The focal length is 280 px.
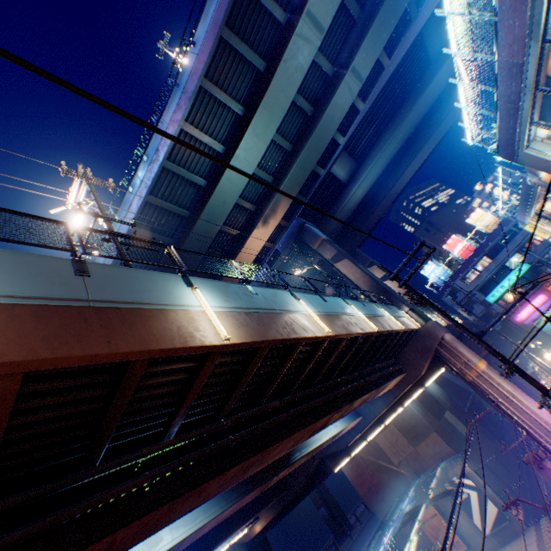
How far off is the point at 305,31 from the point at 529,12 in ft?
37.3

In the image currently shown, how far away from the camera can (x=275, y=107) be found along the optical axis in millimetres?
18234

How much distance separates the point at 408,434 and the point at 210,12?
1569 inches

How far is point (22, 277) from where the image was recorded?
463 cm

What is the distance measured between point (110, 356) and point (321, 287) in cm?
3815

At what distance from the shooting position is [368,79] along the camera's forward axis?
918 inches

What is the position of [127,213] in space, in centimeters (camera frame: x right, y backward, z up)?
(-1052, -1962, 445)

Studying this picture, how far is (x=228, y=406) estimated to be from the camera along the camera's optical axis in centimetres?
830

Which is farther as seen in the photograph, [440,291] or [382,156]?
[440,291]

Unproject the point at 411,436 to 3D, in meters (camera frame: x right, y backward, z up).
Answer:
(14.70, -29.86, -17.50)

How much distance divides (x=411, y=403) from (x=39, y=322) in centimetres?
3557

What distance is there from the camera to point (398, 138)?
2984cm

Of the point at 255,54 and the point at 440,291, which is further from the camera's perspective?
the point at 440,291

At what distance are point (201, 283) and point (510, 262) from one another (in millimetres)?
54136

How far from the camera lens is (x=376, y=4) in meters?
18.5

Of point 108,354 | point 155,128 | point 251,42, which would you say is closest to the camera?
point 155,128

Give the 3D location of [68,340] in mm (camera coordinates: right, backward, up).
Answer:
(-3165, -4211, -994)

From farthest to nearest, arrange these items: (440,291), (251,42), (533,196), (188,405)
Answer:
(440,291), (533,196), (251,42), (188,405)

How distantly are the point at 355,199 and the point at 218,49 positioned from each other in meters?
21.2

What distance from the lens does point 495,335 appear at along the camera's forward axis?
149ft

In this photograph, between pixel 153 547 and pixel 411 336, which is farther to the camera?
pixel 411 336

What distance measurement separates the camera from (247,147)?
18891 mm

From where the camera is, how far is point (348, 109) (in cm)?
2192
